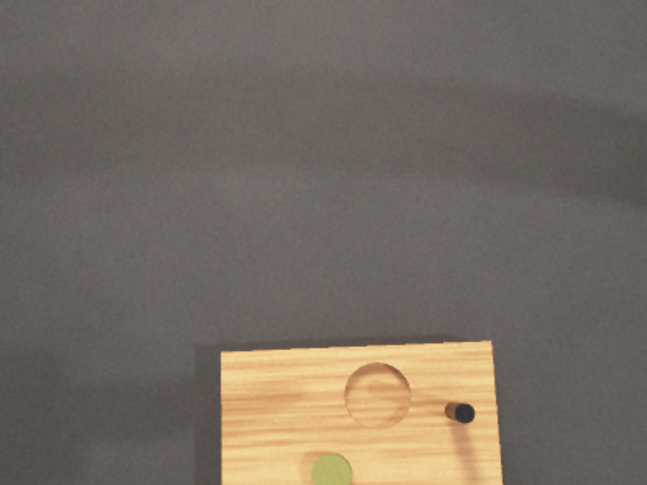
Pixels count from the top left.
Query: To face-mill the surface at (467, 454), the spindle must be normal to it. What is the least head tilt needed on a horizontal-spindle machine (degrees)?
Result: 90
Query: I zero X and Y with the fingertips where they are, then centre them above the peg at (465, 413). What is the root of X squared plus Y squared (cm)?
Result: 4
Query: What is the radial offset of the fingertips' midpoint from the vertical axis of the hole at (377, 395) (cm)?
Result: 2
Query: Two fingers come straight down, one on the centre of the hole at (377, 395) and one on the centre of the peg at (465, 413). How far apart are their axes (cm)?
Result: 3
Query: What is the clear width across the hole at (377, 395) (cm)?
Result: 3
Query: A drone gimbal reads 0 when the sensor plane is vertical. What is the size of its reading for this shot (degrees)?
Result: 75
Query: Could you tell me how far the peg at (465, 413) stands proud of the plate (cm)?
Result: 4
